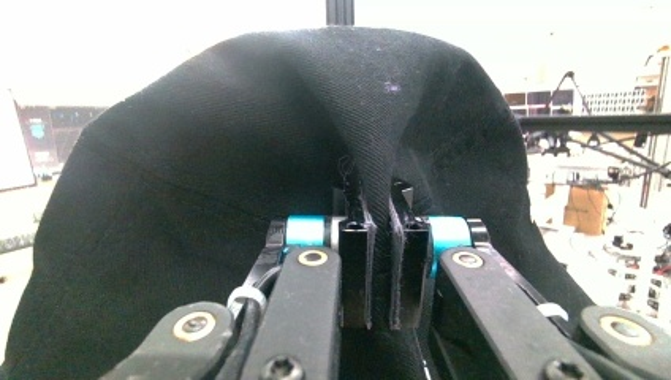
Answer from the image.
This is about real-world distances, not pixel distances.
From the point at (377, 195) to the point at (35, 100) it is 1.701 meters.
In camera coordinates, the point at (35, 100) has a depth of 1.295 meters.
The range from the camera to the point at (2, 146) is 1.226 meters.
Along the camera's viewing axis, the point at (377, 195) is 0.091 meters out.
Measured from the camera, the point at (475, 304) is 0.062 meters away.
